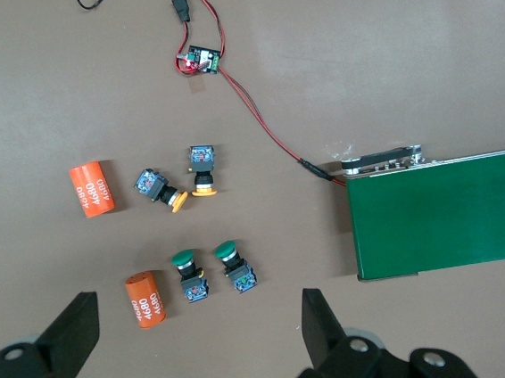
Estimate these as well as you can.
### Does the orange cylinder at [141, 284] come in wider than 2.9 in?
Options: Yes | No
No

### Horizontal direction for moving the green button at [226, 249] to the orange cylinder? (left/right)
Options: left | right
left

